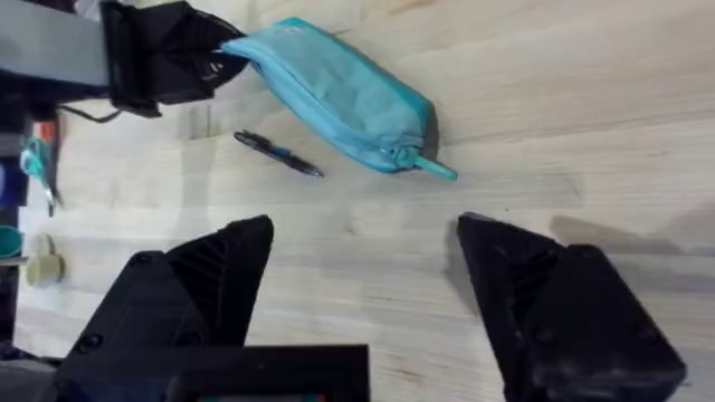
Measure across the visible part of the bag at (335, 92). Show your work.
Actual size ≈ 22.6 cm
Opposite edges: (250, 35), (456, 173)
Apparent size = √((456 - 250)² + (173 - 35)²) = 248 px
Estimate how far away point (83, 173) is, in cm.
72.3
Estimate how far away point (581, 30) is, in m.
0.31
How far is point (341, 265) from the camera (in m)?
0.41
